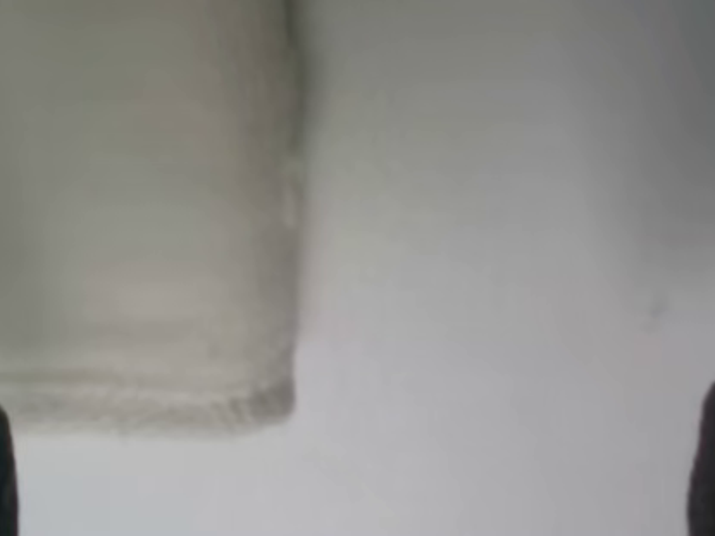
TCP correction for the cream towel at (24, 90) (millimetres; positive means right and down):
-41, -33
depth reading for the cream towel (millimetres):
138
